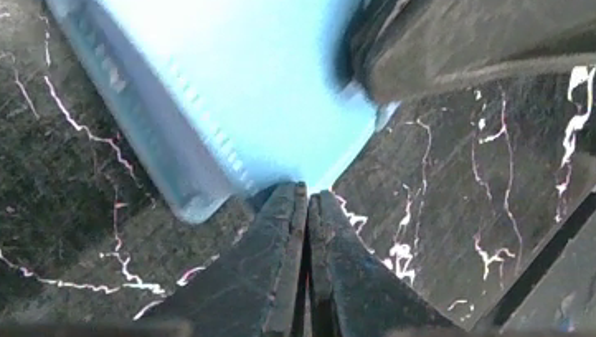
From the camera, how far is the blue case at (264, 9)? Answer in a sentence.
From the lens, the blue case at (264, 9) is about 0.130 m away.

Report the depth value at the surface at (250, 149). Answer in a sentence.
From the viewpoint of this photo, the surface at (250, 149) is 0.137 m away.

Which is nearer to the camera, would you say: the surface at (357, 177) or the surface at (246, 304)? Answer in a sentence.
In this photo, of the surface at (357, 177) and the surface at (246, 304), the one closer to the camera is the surface at (246, 304).

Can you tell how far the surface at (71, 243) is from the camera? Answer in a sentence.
The surface at (71, 243) is at a depth of 0.149 m.

